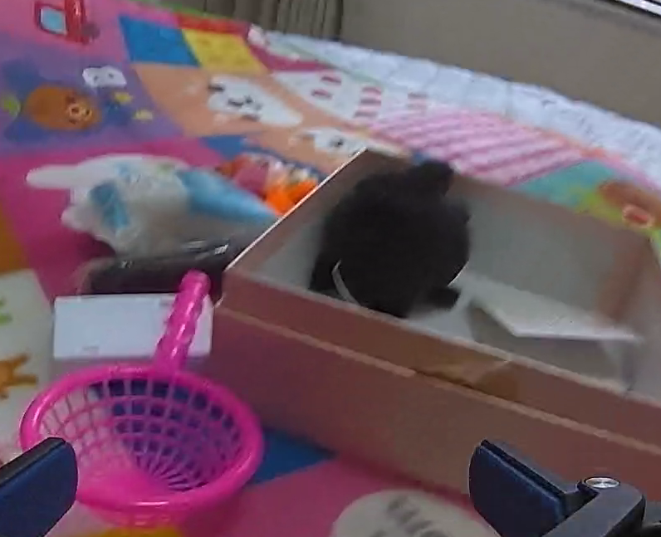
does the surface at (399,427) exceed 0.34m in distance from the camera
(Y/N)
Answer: N
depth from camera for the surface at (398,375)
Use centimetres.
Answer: Along the camera's viewing axis, the surface at (398,375) is 22cm out.
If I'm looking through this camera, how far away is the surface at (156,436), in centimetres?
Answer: Relative to the camera, the surface at (156,436) sits at a depth of 22cm.
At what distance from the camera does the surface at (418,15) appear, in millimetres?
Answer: The z-distance from the camera to the surface at (418,15) is 2001mm.
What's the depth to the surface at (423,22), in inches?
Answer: The estimated depth of the surface at (423,22) from the camera is 79in.
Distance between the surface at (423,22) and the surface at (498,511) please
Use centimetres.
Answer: The segment joining the surface at (423,22) and the surface at (498,511) has a length of 211cm.
